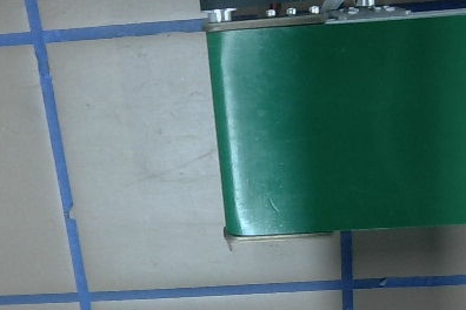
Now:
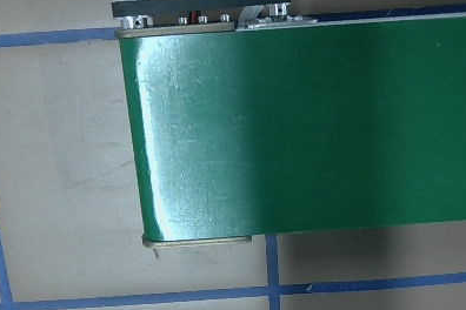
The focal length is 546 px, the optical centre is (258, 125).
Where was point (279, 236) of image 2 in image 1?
[352, 231]
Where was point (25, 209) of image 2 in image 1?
[102, 200]
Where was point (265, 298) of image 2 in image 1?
[338, 292]
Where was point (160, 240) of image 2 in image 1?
[239, 234]
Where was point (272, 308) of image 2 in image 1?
[345, 302]
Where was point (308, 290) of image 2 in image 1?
[382, 285]
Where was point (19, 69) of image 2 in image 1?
[98, 62]
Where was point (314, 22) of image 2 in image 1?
[406, 14]
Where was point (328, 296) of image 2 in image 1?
[403, 291]
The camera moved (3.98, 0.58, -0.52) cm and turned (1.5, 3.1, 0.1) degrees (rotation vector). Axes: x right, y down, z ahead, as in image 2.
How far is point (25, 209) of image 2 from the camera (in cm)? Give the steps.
In image 1: (102, 200)
Lens distortion: small
Without the rotation = (102, 200) rotated by (-1.5, -3.1, -0.1) degrees = (69, 216)
Shift in x = 69 - 25 = 44 px
Pixels from centre = 69 - 258 = -189 px
Depth = (focal length * move right - pixels from centre * move ahead) / shift = (546 * 3.98 - (-189) * (-0.52)) / 44 = (2173.08 - 98.28) / 44 = 2074.8 / 44 = 47.2 cm
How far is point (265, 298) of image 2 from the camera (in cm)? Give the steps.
In image 1: (338, 292)
Lens distortion: small
Without the rotation = (338, 292) rotated by (-1.5, -3.1, -0.1) degrees = (309, 307)
Shift in x = 309 - 265 = 44 px
Pixels from centre = 309 - 258 = 51 px
Depth = (focal length * move right - pixels from centre * move ahead) / shift = (546 * 3.98 - 51 * (-0.52)) / 44 = (2173.08 - (-26.52)) / 44 = 2199.6 / 44 = 50.0 cm
